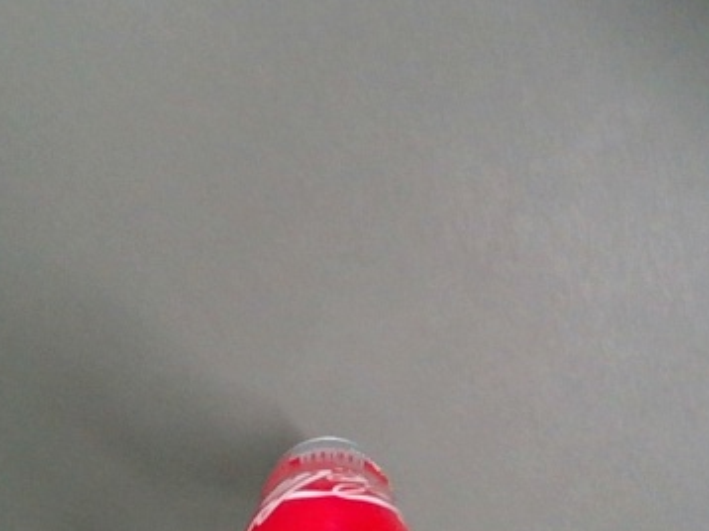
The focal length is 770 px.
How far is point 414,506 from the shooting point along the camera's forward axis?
40.9cm

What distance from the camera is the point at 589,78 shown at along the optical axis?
1.390 ft

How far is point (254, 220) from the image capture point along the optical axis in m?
0.421

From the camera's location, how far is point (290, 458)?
24.9 centimetres

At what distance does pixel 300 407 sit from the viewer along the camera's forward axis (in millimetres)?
413

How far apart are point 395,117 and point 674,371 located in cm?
20.7

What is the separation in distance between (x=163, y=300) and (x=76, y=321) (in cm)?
5.0

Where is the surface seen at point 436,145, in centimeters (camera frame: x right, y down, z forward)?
(4.5, -6.5, 42.3)

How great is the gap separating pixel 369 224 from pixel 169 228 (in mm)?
109

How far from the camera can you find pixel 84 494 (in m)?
0.412

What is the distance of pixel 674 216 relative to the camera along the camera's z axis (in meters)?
0.418

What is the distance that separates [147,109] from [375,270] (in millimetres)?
153

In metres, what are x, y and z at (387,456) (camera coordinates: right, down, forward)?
(0.018, 0.105, 0.411)

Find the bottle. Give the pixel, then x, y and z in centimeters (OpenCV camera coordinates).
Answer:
(329, 528), at (-0.6, 6.1, 17.4)

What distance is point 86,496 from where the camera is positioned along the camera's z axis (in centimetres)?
41.2
